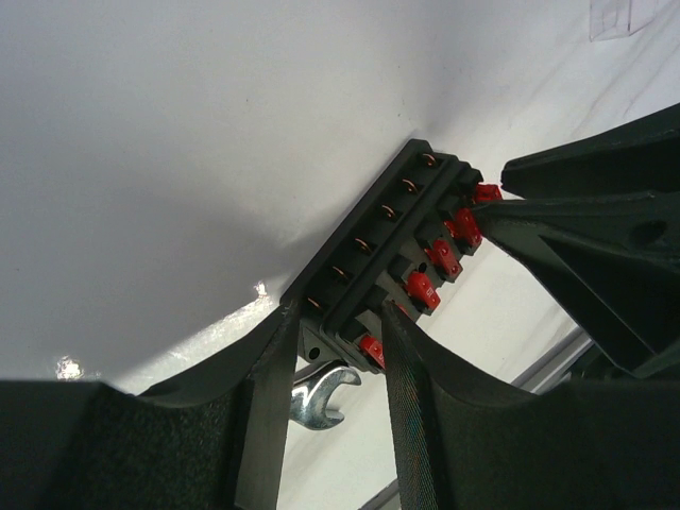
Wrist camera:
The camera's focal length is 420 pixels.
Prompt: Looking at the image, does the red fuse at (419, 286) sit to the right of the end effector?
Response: yes

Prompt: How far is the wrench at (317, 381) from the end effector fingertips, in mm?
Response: 45 millimeters, roughly.

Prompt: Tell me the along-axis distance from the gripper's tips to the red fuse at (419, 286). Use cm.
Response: Approximately 0.7 centimeters.

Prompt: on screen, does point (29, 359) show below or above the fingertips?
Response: In the picture, point (29, 359) is below the fingertips.

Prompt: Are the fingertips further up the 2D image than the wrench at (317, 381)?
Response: Yes.

